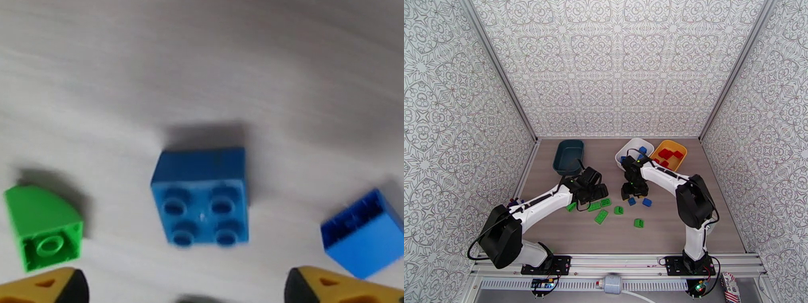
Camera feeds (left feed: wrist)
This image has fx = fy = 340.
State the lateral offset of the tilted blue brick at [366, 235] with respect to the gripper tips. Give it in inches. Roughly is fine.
right 3
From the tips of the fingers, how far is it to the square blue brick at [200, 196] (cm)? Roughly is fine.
3
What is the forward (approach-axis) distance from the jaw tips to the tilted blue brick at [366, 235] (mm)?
23
